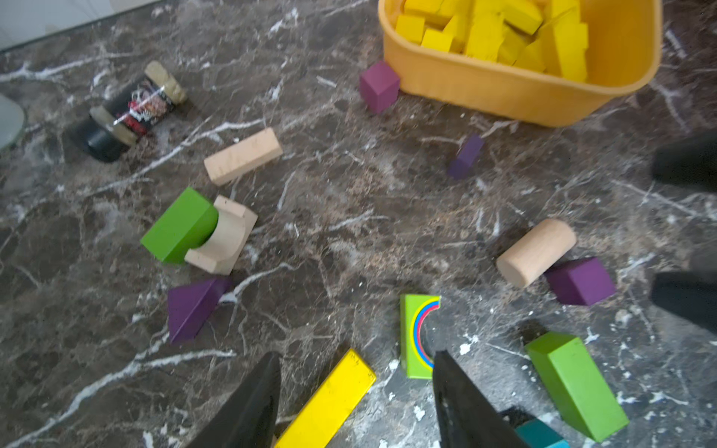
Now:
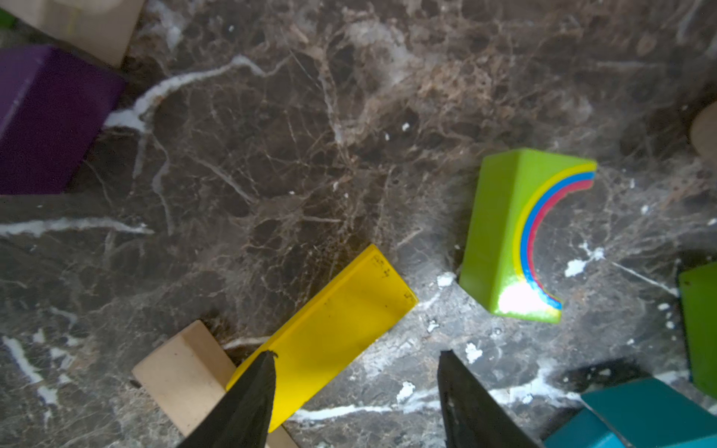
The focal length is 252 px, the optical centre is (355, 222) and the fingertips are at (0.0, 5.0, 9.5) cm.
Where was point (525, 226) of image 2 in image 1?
[413, 330]
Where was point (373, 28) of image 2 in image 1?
[341, 243]
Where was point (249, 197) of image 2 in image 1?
[286, 329]
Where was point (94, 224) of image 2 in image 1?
[206, 354]
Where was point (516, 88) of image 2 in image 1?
[409, 260]
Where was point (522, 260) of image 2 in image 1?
[416, 347]
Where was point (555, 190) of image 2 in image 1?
[422, 312]
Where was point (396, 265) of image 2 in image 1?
[365, 358]
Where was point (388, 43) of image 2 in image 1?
[348, 249]
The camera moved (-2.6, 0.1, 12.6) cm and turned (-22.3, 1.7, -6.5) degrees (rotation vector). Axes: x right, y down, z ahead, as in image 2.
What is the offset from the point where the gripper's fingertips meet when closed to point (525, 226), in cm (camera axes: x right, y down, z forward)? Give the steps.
Same point in image 1: (413, 330)
Lens distortion: small
Without the rotation = (413, 330) rotated by (22.3, -1.7, 6.5) degrees = (394, 231)
Shift in x = 394 - 525 = -131 px
Pixels from centre = 394 - 355 = 39 px
Depth = (focal length · move right - pixels from centre · move ahead) / shift = (252 · (-2.6) - 39 · 12.6) / (-131) = (-655.2 - 491.4) / (-131) = -1146.6 / (-131) = 8.8 cm
Right of the camera = (x - centre x) · depth / focal length = (525 - 355) · 8.8 / 252 = 5.9 cm
Down from the camera = (y - centre y) · depth / focal length = (226 - 222) · 8.8 / 252 = 0.1 cm
From the fingertips = (right, down, depth) - fingertips = (5.9, 0.1, 8.8) - (0.0, 5.0, 9.5) = (5.9, -4.9, -0.7) cm
If I closed now, would that point be between the fingertips? no
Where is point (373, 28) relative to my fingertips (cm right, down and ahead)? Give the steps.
Same point in image 1: (341, 243)
Lens distortion: small, but non-square pixels can throw off triangulation
Estimated depth ≈ 10.7 cm
Right of the camera ≈ 0.8 cm
Down from the camera ≈ -7.8 cm
From the fingertips = (right, down, depth) - fingertips = (0.8, -7.8, 10.7) - (0.0, 5.0, 9.5) = (0.8, -12.8, 1.2) cm
If I closed now, would that point be between the fingertips? no
